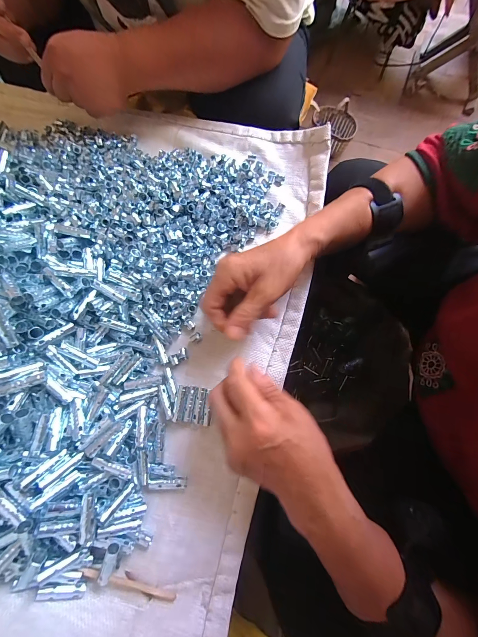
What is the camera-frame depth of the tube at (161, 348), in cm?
31.1
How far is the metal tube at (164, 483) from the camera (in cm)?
27.3
